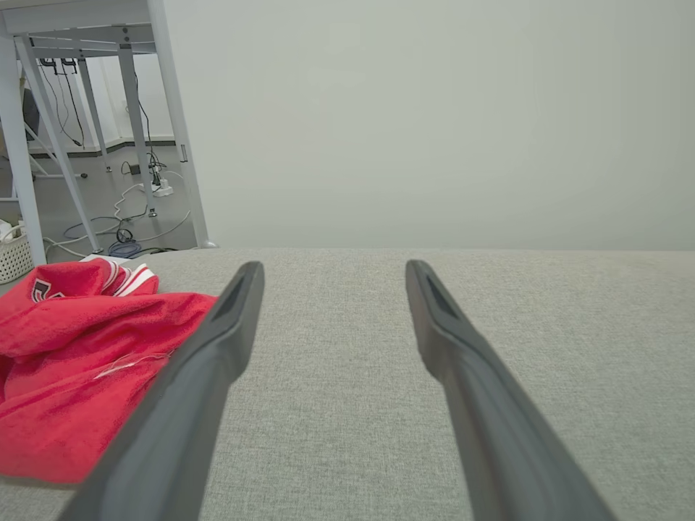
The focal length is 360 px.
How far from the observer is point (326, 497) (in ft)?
0.681

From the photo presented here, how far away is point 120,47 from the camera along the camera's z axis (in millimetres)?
1176

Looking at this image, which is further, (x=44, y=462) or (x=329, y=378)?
(x=329, y=378)

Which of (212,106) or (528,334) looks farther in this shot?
(212,106)

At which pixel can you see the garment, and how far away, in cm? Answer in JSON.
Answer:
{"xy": [66, 362], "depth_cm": 22.4}

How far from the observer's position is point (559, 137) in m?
0.635

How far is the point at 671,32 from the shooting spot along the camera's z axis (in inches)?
21.58

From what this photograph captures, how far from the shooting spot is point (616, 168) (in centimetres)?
66.2

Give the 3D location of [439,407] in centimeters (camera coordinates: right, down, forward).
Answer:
(6.5, 10.4, 25.8)

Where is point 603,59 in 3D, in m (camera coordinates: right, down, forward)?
(0.410, -0.323, 0.571)

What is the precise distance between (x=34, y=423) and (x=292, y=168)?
0.563 metres

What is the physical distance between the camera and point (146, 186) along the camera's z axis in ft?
4.928

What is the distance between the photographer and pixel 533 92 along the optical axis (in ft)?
1.961

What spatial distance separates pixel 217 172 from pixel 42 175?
2.294 metres

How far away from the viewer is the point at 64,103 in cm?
206.9

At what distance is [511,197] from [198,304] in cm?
61.7

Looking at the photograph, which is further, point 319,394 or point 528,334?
point 528,334

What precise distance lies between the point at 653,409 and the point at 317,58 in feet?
2.000
